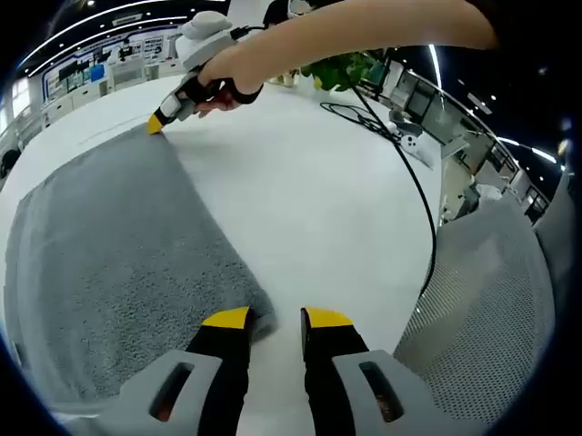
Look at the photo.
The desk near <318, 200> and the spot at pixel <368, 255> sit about 3.4 inches from each other.
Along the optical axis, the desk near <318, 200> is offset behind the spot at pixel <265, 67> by 3.4 inches.
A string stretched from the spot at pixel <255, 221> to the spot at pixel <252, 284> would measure 2.5 inches.
